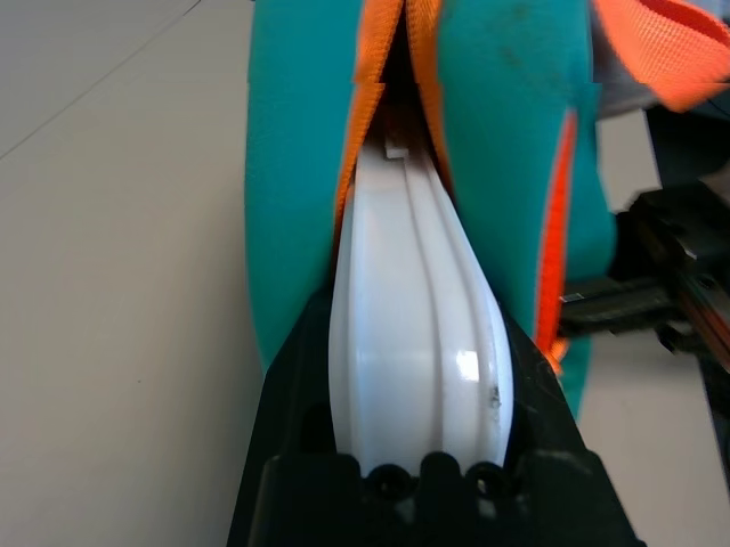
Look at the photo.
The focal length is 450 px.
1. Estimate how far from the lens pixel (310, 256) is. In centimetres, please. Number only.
11.4
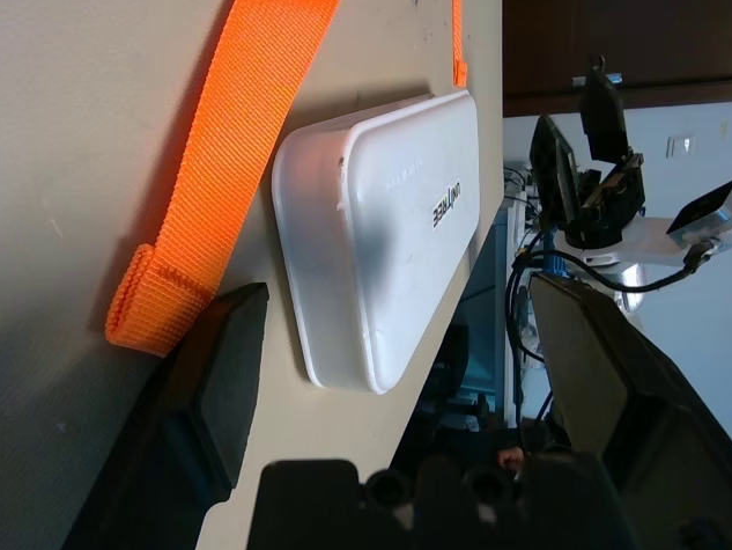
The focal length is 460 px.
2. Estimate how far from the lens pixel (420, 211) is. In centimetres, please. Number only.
18.1
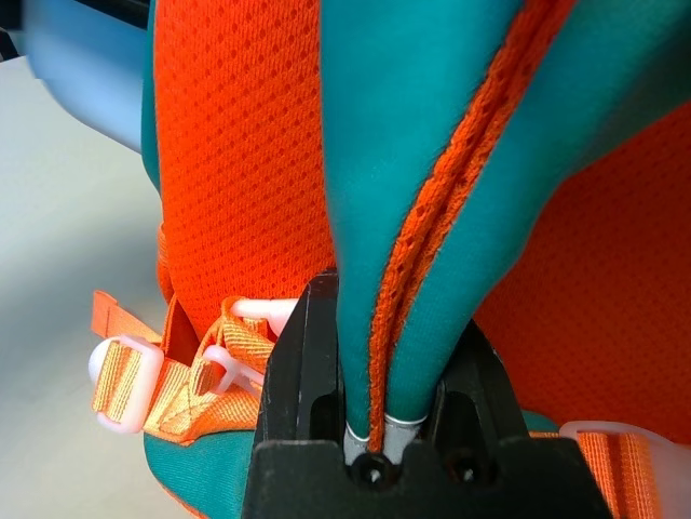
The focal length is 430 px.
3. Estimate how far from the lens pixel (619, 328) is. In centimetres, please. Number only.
10.8
